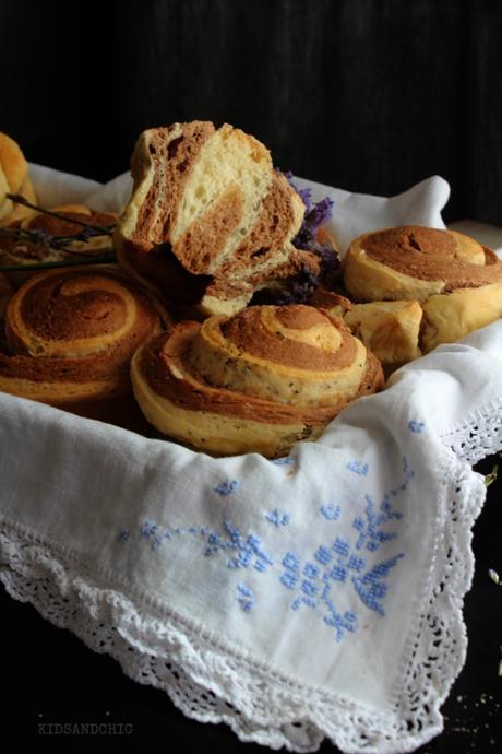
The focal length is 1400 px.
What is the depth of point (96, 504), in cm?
50.2
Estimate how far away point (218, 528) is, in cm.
48.5
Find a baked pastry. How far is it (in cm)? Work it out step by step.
Location: (251, 379)
Edge pixels: (135, 392), (378, 364)
Apparent size = √((378 − 135)² + (392 − 364)²) = 245 px
True size ≈ 9.3 cm
Distance from the camera = focal length × true size / apparent size = 1400 × 9.3 / 245 = 53.1 cm
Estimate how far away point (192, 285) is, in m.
0.610
